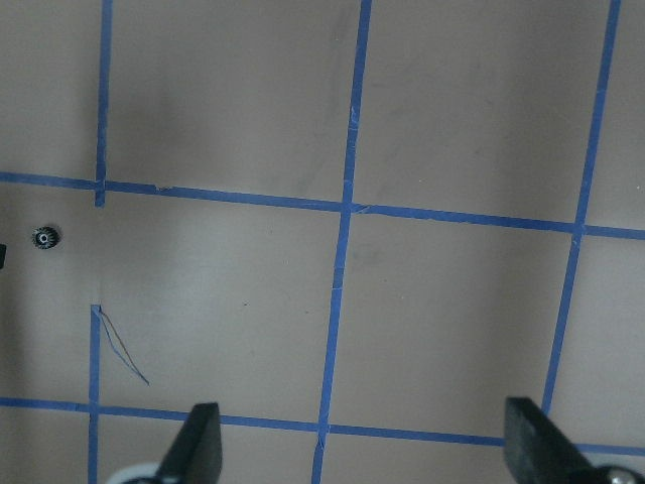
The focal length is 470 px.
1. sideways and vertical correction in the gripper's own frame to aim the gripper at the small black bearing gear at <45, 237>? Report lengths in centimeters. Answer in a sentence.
You'd move 29.2 cm to the left and 2.8 cm up.
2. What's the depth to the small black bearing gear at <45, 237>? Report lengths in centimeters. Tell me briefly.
46.9 cm or so.
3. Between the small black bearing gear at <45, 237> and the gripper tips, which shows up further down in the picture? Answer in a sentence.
In the picture, the gripper tips appear further down.
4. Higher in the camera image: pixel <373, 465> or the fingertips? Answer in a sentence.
In the camera image, the fingertips appear higher than pixel <373, 465>.
